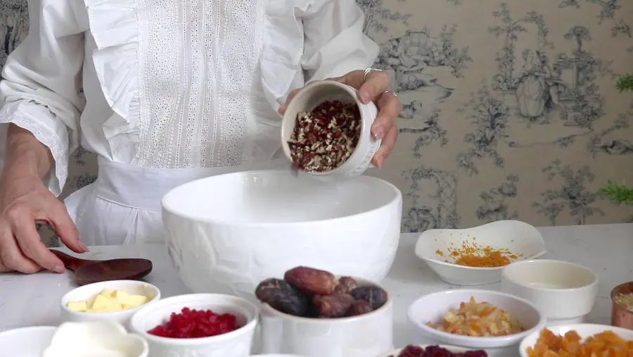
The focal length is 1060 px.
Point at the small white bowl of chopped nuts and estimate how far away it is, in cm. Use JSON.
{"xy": [329, 131], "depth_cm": 117.8}
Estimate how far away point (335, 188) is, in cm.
122.4
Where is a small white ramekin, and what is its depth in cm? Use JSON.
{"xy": [100, 288], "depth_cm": 102.3}
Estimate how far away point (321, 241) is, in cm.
100.3
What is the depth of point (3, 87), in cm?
141.9
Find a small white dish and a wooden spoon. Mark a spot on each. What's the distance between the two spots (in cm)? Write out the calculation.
Small white dish: at (482, 238), depth ~ 124.3 cm
Wooden spoon: at (105, 268), depth ~ 113.9 cm
Difference in the image plane ~ 42.4 cm
Depth difference = 124.3 - 113.9 = 10.4 cm
Total distance = sqrt(difference in the image plane**2 + depth difference**2) = sqrt(42.4**2 + 10.4**2) = 43.7 cm
